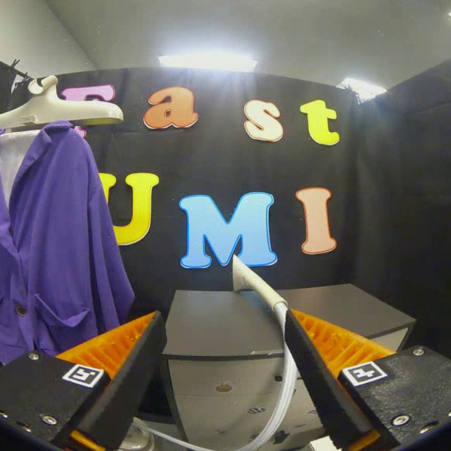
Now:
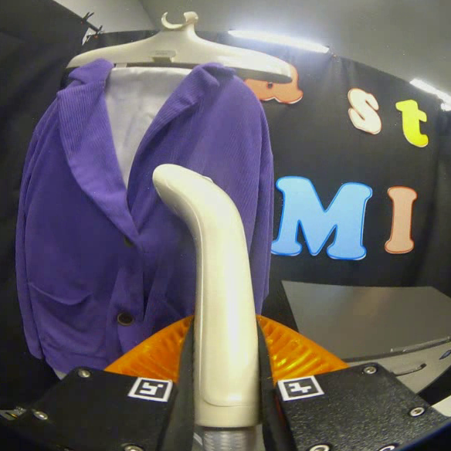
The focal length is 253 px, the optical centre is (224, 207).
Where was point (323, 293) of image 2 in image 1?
[207, 300]
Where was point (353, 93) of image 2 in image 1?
[250, 105]
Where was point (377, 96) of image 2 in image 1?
[278, 103]
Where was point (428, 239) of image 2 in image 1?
[356, 235]
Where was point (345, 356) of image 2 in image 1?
[190, 353]
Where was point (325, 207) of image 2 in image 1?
[227, 219]
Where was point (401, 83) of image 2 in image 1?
[308, 85]
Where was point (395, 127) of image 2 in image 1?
[300, 130]
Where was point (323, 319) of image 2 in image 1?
[189, 321]
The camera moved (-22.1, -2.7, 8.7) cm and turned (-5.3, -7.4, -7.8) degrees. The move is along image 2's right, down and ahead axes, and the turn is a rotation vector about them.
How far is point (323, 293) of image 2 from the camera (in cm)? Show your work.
Same point in image 1: (207, 300)
Lens distortion: too large to triangulate
Estimated depth ≈ 51.0 cm
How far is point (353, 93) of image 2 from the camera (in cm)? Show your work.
Same point in image 1: (250, 105)
Lens distortion: too large to triangulate
Estimated depth ≈ 87.5 cm
